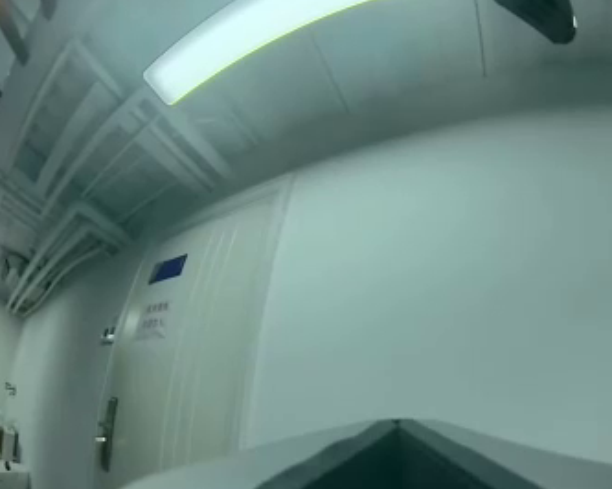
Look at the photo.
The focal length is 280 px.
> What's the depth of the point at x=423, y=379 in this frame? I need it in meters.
The depth is 0.48 meters.
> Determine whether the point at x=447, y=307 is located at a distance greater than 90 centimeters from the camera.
Nope.
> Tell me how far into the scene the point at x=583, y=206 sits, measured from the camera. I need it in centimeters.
It's 46 centimeters away.
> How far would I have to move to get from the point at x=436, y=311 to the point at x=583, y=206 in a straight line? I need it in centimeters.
Close to 47 centimeters.
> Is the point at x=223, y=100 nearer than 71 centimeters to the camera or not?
Nope.
